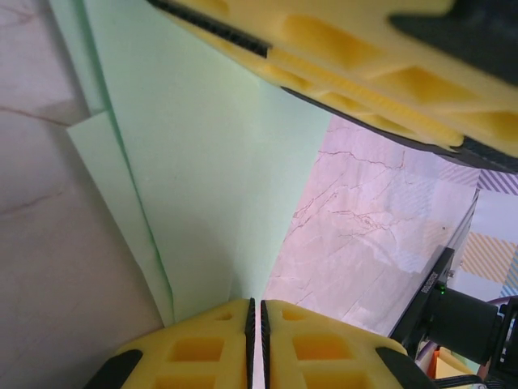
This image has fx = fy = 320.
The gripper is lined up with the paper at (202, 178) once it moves 12 millimetres to the left and 45 millimetres up.
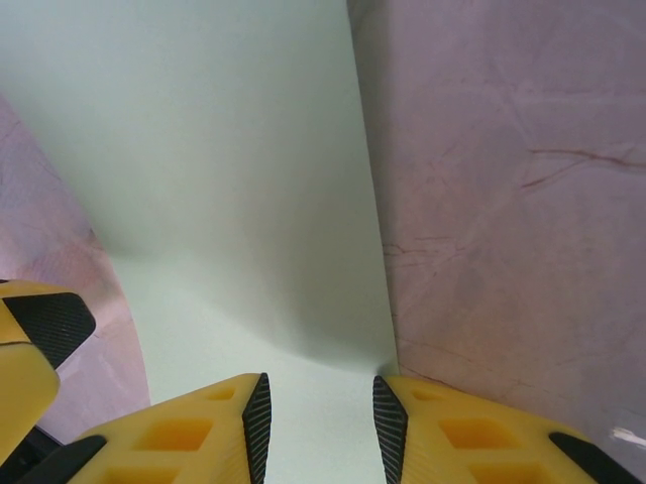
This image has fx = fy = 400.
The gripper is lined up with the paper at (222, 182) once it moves 22 millimetres to the left and 47 millimetres up.
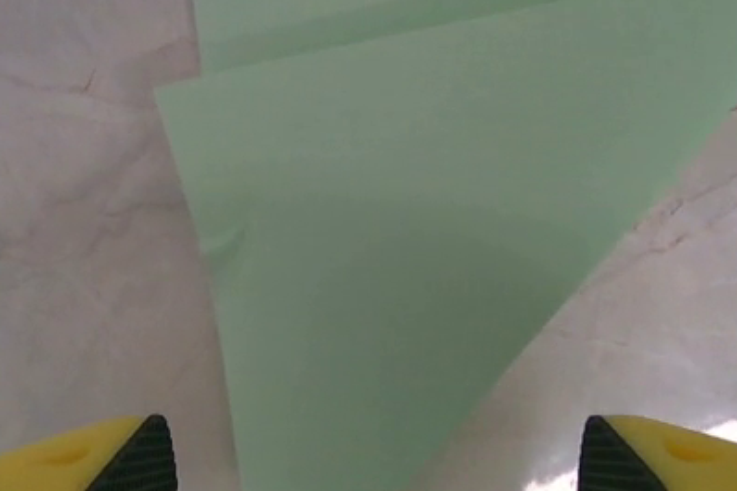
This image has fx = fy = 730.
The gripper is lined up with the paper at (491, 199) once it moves 22 millimetres to the right and 11 millimetres up.
